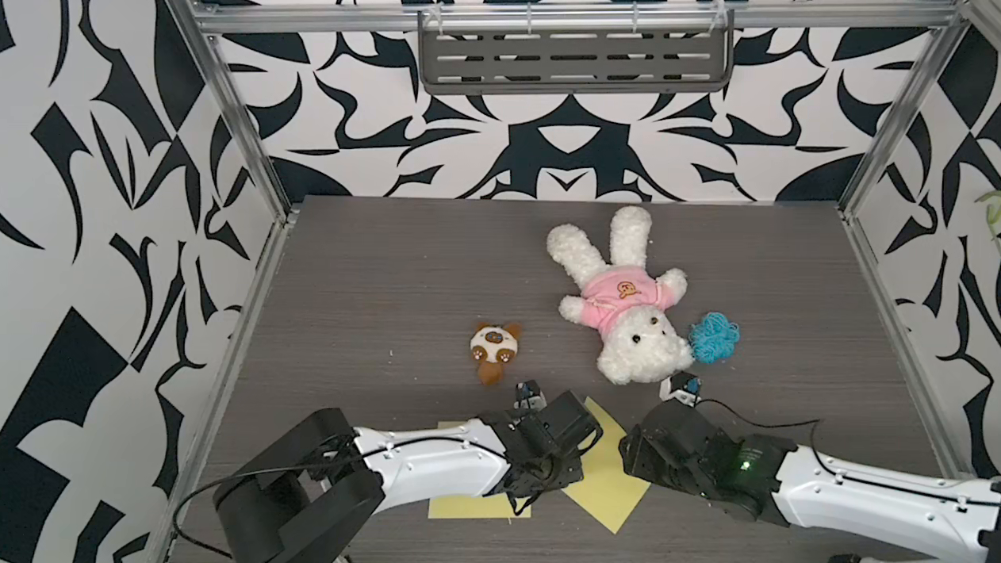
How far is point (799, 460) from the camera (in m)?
0.589
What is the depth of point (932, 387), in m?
1.034
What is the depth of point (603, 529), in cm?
83.8
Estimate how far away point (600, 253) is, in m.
1.055
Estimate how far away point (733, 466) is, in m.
0.626
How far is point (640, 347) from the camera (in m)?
0.921
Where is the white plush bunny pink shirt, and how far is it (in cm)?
(631, 309), 95.2 cm
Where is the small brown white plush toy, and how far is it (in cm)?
(492, 346), 98.3 cm
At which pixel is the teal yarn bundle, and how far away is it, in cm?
(713, 338), 99.8 cm
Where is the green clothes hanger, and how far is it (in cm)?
(994, 233), 86.7 cm
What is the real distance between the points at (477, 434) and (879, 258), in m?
0.954
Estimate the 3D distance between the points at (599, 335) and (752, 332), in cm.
27.6
